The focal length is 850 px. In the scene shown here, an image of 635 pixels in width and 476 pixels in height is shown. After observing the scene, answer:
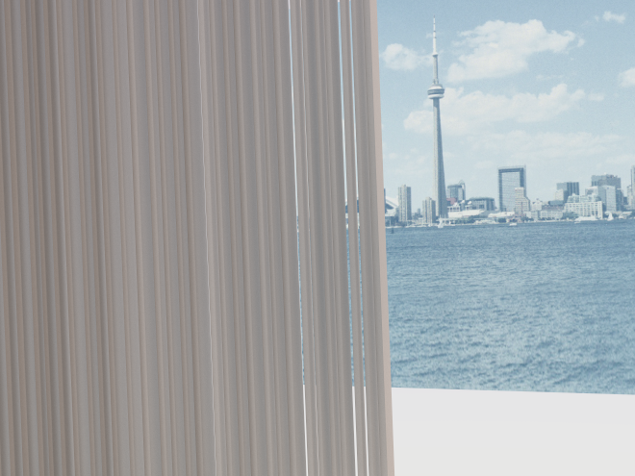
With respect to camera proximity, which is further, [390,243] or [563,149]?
[390,243]

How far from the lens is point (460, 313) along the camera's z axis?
103 ft

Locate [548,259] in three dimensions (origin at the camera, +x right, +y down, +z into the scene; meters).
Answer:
(8.11, 0.74, 30.19)

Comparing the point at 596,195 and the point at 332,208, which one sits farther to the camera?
the point at 596,195

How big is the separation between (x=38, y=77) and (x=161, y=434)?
819 mm

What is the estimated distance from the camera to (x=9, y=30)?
1.81 m

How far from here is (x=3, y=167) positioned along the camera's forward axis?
1806 mm

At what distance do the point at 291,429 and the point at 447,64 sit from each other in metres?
30.5

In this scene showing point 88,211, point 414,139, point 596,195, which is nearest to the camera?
point 88,211

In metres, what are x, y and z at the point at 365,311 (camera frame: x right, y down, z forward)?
(0.11, 0.17, 1.95)

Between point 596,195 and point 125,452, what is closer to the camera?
point 125,452

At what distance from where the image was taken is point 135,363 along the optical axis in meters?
1.87

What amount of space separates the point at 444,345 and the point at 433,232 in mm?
4191

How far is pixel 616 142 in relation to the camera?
29.4m

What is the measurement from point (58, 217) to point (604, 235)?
29.6 metres

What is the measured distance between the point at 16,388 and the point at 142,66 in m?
0.76

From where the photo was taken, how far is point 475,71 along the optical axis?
102 ft

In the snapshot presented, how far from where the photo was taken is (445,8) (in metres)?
31.3

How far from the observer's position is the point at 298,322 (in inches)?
77.1

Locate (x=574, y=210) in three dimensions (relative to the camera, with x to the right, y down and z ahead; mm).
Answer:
(8914, -966, 29871)

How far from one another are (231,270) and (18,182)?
0.50m

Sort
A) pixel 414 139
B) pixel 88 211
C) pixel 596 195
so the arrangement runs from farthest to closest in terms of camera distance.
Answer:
pixel 414 139
pixel 596 195
pixel 88 211

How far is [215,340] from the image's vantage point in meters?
1.88
